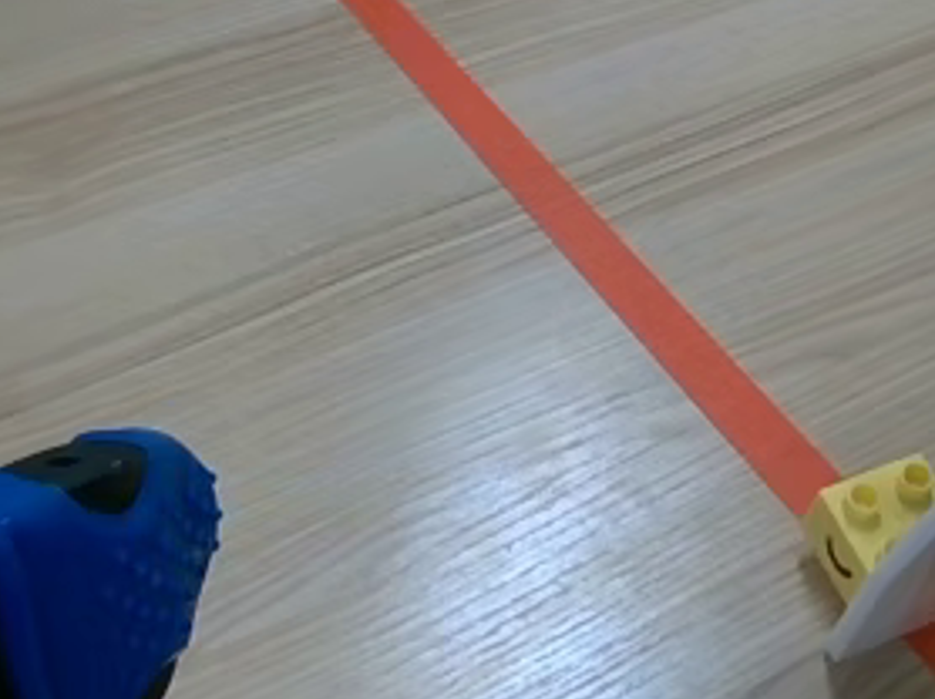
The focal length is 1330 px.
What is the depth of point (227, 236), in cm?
42.6
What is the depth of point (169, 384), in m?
0.385
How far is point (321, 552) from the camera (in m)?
0.349
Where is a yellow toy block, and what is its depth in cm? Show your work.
Position in the image: (862, 515)
Endpoints: (820, 563), (913, 458)
Span in pixels = sqrt((913 - 820)^2 + (563 - 458)^2) = 140 px
True span: about 3.7 cm
Depth = focal length * true span / span in pixels = 1330 * 3.7 / 140 = 35.1 cm
